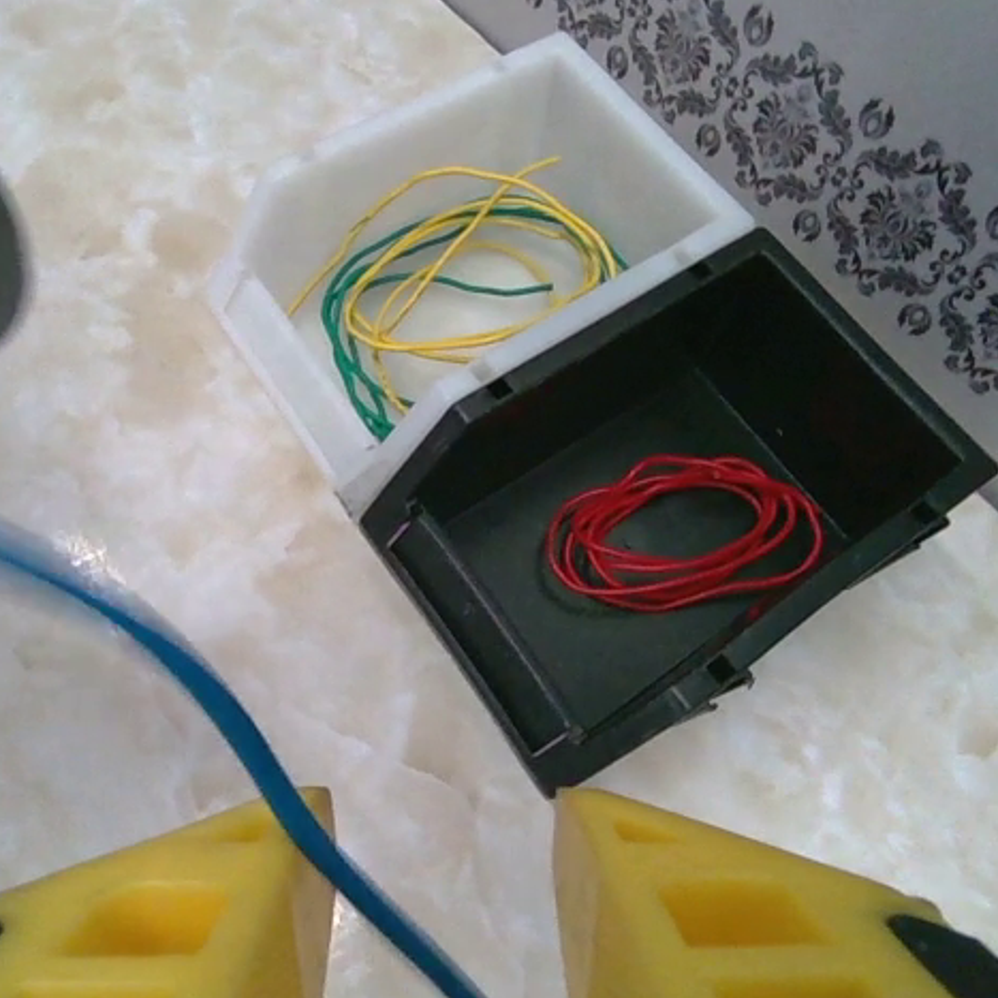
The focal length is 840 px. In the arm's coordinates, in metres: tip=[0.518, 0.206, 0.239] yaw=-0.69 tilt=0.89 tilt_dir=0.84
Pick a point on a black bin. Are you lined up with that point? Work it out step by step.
Black bin: pixel (464, 571)
Going straight down, the gripper lands at: (417, 880)
Offset right in the image ≈ 0.014 m
Offset up in the image ≈ 0.097 m
Image right, in the arm's axes = (cos(yaw), sin(yaw)) = (cos(-0.69), sin(-0.69)) = (0.771, -0.637)
Image up, in the arm's axes = (-sin(yaw), cos(yaw)) = (0.637, 0.771)
Move = offset right * image right + offset up * image up = 0.014 * (0.771, -0.637) + 0.097 * (0.637, 0.771) = (0.073, 0.066) m
New position = tip + move = (0.518, 0.206) + (0.073, 0.066) = (0.591, 0.272) m
Distance to move = sqrt(0.073^2 + 0.066^2) = 0.098 m
Lined up (within 0.02 m)? 0.098 >= 0.02, so no
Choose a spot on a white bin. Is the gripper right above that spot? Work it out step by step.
White bin: pixel (274, 248)
Going straight down, the gripper lands at: (417, 880)
Offset right in the image ≈ -0.060 m
Offset up in the image ≈ 0.231 m
Image right, in the arm's axes = (cos(yaw), sin(yaw)) = (cos(-0.69), sin(-0.69)) = (0.771, -0.637)
Image up, in the arm's axes = (-sin(yaw), cos(yaw)) = (0.637, 0.771)
Move = offset right * image right + offset up * image up = -0.060 * (0.771, -0.637) + 0.231 * (0.637, 0.771) = (0.101, 0.216) m
New position = tip + move = (0.518, 0.206) + (0.101, 0.216) = (0.619, 0.422) m
Distance to move = sqrt(0.101^2 + 0.216^2) = 0.238 m
Lined up (within 0.02 m)? 0.238 >= 0.02, so no
